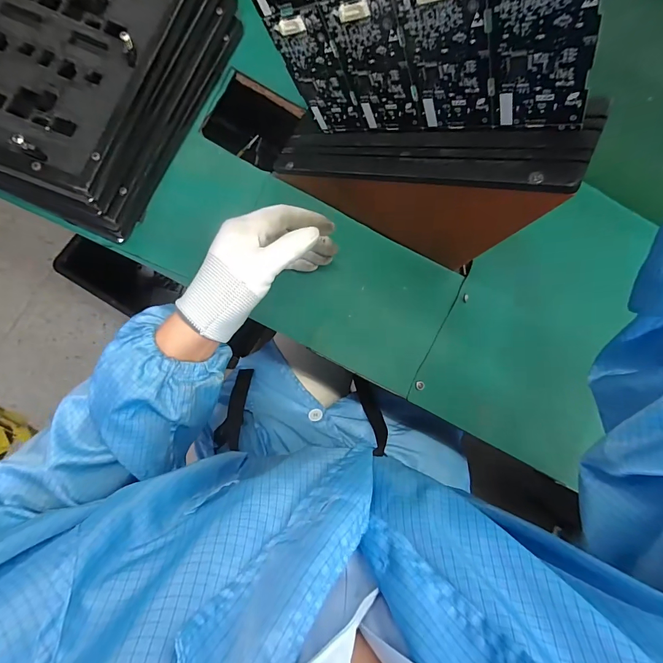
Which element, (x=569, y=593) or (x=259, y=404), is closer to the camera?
(x=569, y=593)

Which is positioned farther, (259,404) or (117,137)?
(259,404)

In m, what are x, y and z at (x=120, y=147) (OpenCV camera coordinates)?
(-0.180, -0.157, 0.303)

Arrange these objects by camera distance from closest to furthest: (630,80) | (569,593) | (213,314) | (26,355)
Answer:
(569,593) → (213,314) → (630,80) → (26,355)

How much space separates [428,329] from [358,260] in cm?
10.6

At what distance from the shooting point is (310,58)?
0.289m

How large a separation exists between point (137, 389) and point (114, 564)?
0.112 m

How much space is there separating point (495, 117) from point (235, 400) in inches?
16.58

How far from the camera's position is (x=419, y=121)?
0.292m

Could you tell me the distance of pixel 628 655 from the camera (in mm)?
149

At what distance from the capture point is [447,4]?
0.212 metres

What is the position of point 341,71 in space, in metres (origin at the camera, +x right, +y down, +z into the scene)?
(0.008, -0.209, 0.286)

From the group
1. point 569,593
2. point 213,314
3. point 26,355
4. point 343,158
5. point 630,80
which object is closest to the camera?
point 569,593

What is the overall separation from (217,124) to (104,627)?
72.7cm

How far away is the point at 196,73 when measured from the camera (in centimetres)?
35.5

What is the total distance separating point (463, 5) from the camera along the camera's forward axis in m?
0.208

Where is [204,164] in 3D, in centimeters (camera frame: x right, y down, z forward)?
(-13.5, -17.7, 37.8)

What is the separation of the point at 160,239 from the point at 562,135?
14.21 inches

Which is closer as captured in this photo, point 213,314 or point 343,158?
point 213,314

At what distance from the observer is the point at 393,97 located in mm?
285

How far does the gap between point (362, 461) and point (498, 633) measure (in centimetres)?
12.3

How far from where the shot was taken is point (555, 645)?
0.168 m

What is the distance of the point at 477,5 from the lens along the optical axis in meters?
0.205
